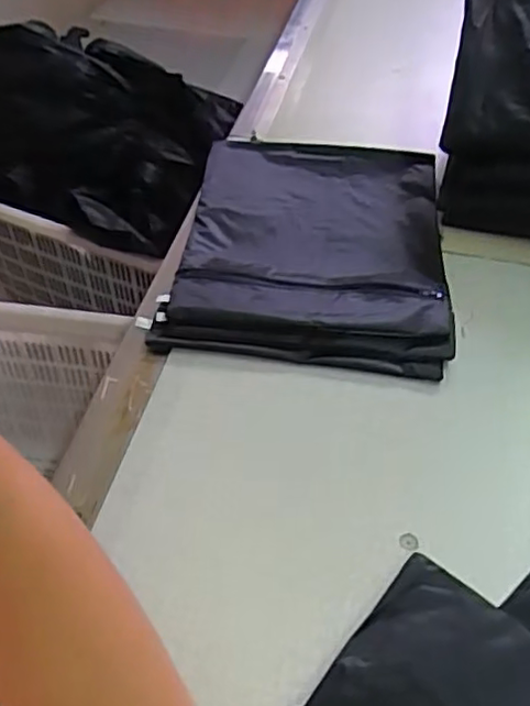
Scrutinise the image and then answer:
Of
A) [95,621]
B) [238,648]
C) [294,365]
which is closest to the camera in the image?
[95,621]

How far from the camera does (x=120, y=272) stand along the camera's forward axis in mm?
1446

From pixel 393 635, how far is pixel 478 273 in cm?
41.0

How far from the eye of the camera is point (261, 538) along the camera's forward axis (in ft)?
1.768

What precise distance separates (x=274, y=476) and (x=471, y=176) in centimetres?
42.0

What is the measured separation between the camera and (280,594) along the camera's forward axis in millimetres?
503

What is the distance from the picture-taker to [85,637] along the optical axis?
0.296m

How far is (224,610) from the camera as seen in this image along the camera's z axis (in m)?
0.496

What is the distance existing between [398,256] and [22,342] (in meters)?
0.807

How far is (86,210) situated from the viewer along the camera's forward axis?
1.335 meters

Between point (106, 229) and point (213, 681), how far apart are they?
1.022 meters

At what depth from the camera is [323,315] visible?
0.667 metres

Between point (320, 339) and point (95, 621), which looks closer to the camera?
point (95, 621)

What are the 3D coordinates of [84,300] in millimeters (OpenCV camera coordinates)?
(-409, -118, 1585)

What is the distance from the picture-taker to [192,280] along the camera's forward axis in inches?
27.66

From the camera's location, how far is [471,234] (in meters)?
0.792

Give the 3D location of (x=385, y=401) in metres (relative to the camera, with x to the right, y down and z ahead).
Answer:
(0.107, 0.044, 0.622)

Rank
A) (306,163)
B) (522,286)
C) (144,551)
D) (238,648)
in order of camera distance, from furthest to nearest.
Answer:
(306,163)
(522,286)
(144,551)
(238,648)

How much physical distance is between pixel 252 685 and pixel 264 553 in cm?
10.1

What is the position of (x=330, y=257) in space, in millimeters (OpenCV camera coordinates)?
(70, -102, 745)

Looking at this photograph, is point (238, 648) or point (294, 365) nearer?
point (238, 648)

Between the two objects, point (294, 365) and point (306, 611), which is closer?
point (306, 611)

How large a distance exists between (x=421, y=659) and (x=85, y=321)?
0.937m
